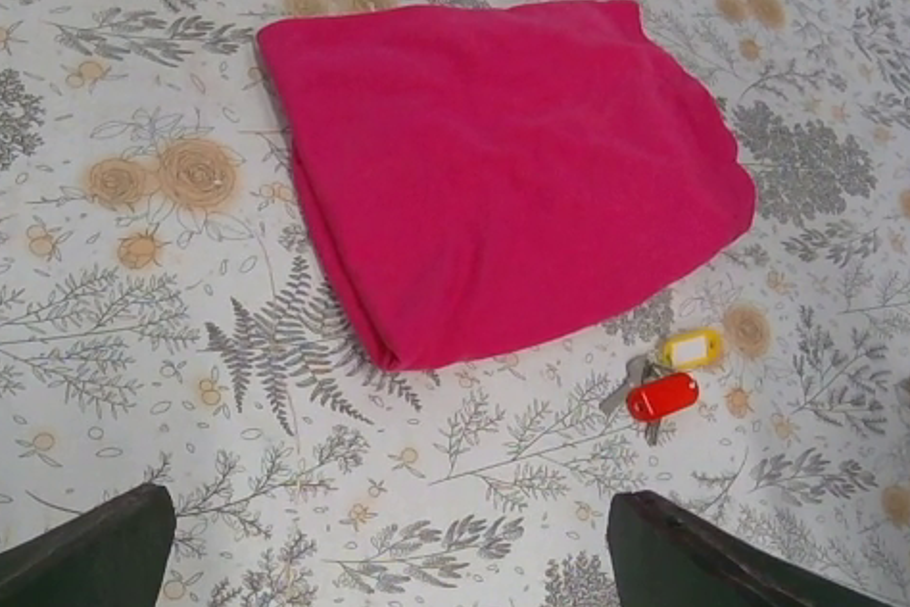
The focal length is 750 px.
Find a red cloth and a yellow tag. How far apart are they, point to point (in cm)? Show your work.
Red cloth: pixel (513, 171), depth ≈ 44.7 cm
Yellow tag: pixel (690, 350), depth ≈ 47.1 cm
Offset across the image ≈ 15.6 cm
Depth offset = 47.1 − 44.7 = 2.4 cm
Total distance = √(offset across the image² + depth offset²) = √(15.6² + 2.4²) = 15.8 cm
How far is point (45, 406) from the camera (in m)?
0.342
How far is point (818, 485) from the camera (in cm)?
48.9
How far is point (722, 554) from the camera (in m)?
0.107
